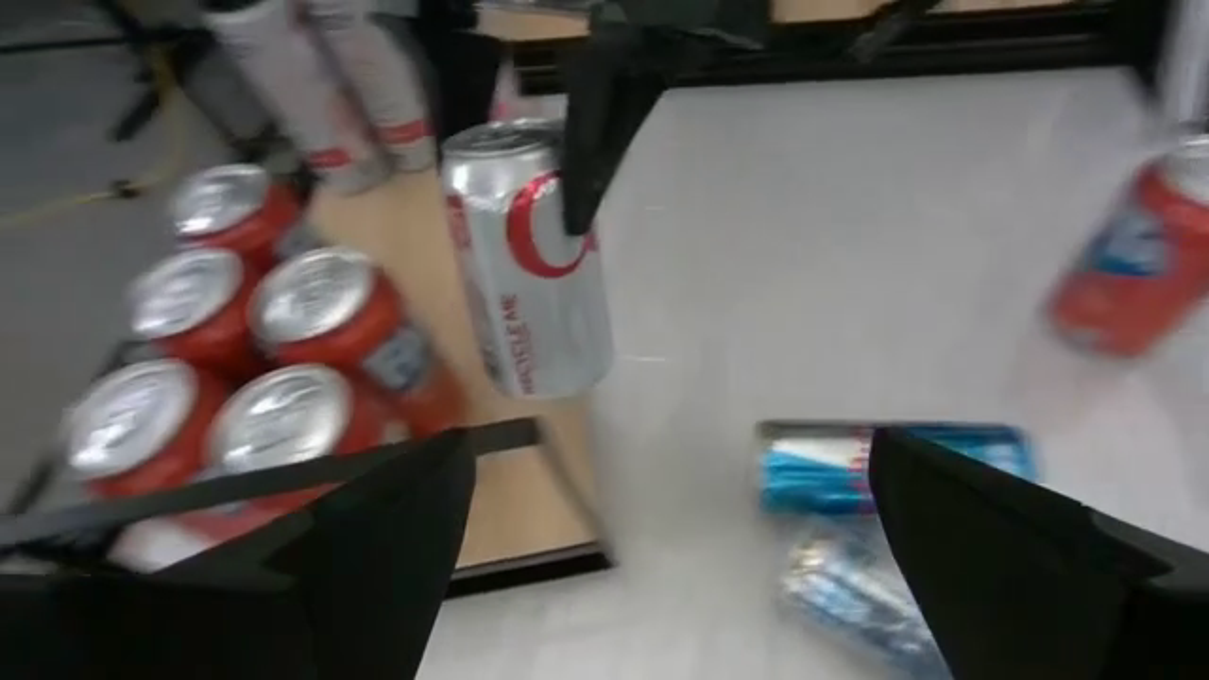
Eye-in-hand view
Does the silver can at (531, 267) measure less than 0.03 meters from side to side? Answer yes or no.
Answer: No
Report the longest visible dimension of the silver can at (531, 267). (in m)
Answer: At full length, the silver can at (531, 267) measures close to 0.124 meters.
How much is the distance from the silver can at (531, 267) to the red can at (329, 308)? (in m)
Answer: The distance from the silver can at (531, 267) to the red can at (329, 308) is 0.094 meters.
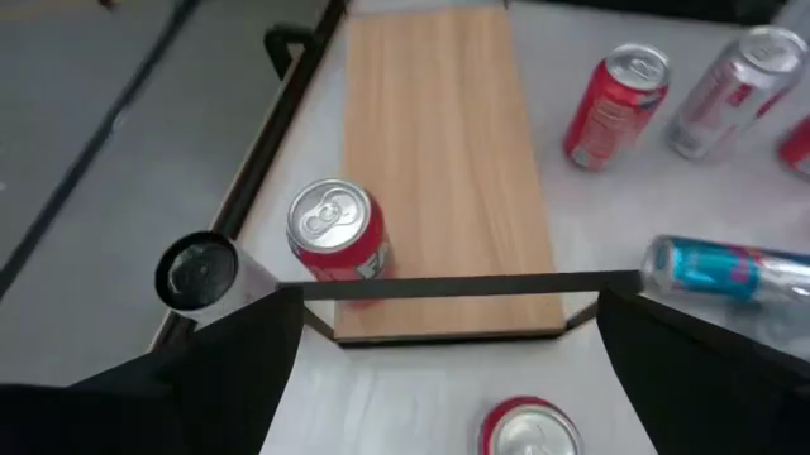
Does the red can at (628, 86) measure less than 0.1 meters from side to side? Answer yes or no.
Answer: Yes
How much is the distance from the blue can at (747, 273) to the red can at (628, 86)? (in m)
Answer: The distance from the blue can at (747, 273) to the red can at (628, 86) is 0.188 meters.
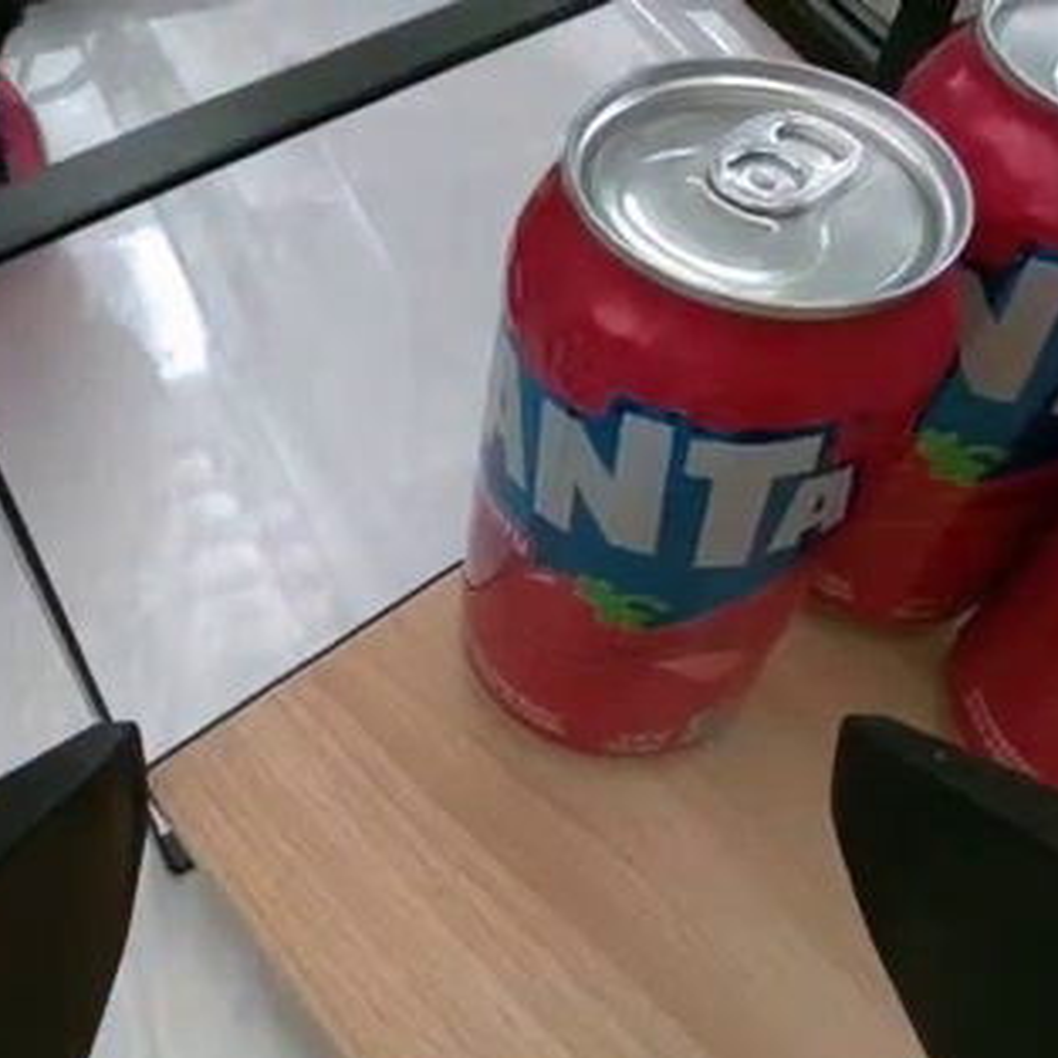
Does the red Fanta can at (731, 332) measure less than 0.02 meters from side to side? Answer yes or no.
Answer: No
